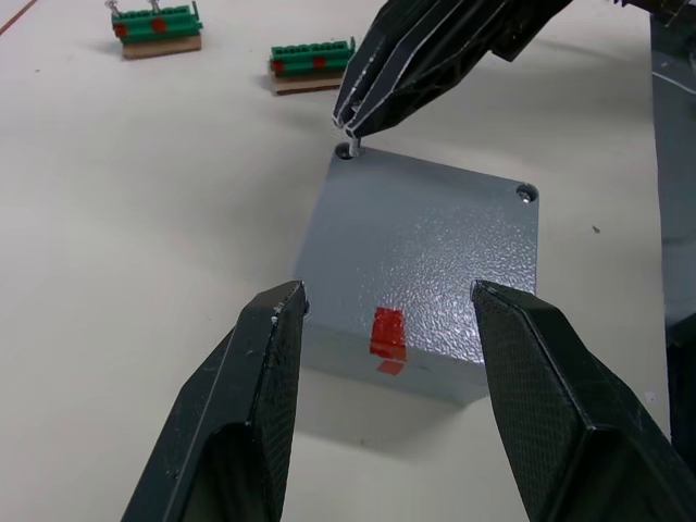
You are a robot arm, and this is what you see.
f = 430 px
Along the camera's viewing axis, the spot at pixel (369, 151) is 0.152 metres out.
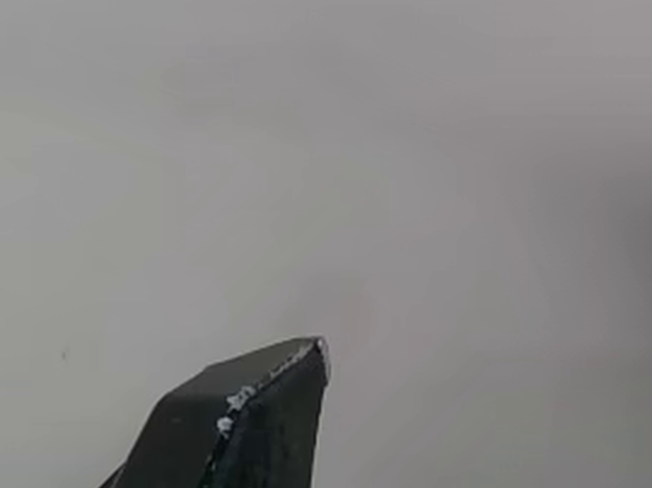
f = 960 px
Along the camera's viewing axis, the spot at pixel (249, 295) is 0.124 metres out.
